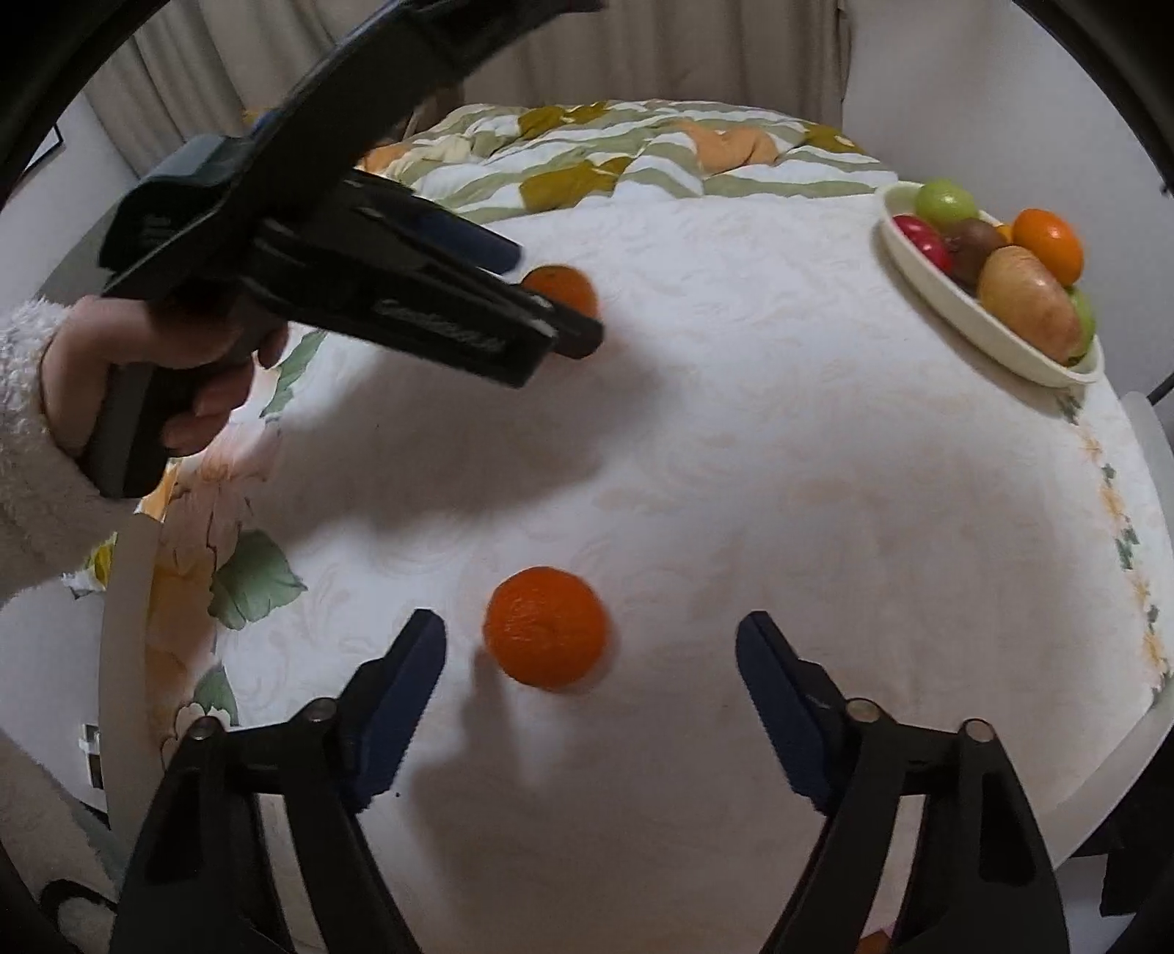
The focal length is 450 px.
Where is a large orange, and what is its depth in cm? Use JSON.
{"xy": [544, 627], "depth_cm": 11.6}
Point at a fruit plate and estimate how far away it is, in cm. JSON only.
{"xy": [952, 303], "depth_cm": 16.0}
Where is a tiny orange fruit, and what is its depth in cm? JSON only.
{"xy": [560, 282], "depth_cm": 17.5}
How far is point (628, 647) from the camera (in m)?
0.139
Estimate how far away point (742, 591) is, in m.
0.142
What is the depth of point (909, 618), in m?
0.128
